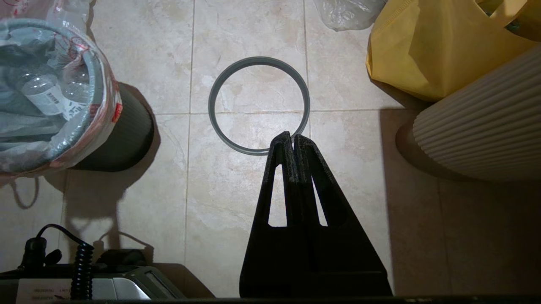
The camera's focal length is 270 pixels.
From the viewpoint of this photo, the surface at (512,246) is 0.627m away.
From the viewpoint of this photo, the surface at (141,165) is 0.677m away.
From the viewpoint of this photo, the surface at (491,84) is 0.386m away.
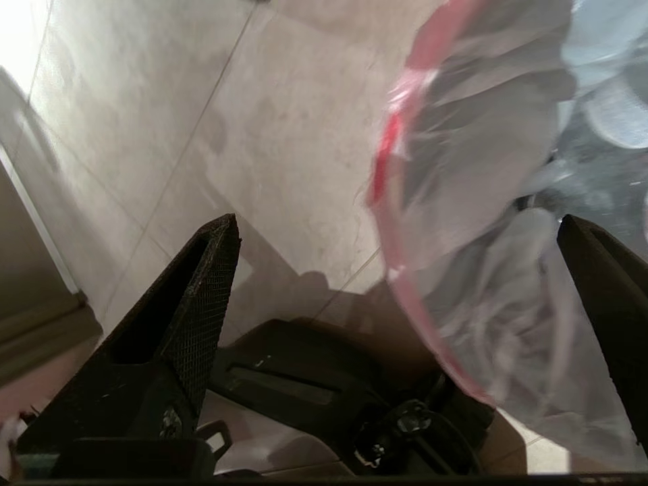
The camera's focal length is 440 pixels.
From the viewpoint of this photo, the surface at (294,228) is 0.578m away.
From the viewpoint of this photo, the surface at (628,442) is 0.183m away.
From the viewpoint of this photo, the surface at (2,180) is 0.838m away.
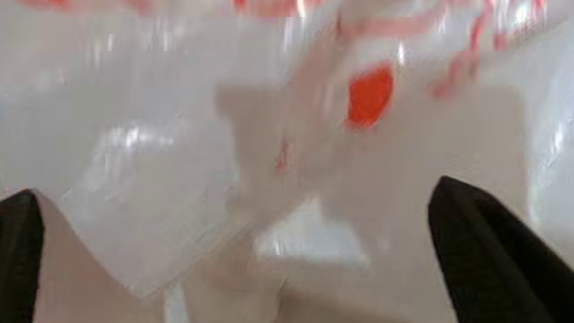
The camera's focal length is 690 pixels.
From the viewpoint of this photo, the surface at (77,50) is 0.174m away.
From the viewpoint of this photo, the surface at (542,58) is 0.256m away.
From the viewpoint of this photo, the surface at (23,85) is 0.167m away.
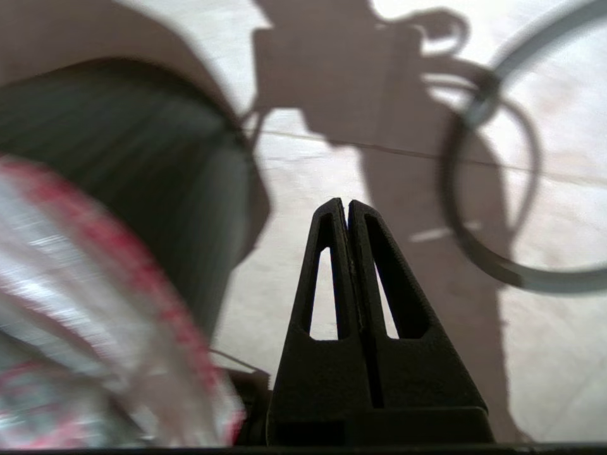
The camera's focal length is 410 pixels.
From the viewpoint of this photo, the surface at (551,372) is 0.469m away.
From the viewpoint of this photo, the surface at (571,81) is 0.283m away.
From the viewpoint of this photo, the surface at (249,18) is 0.284m away.
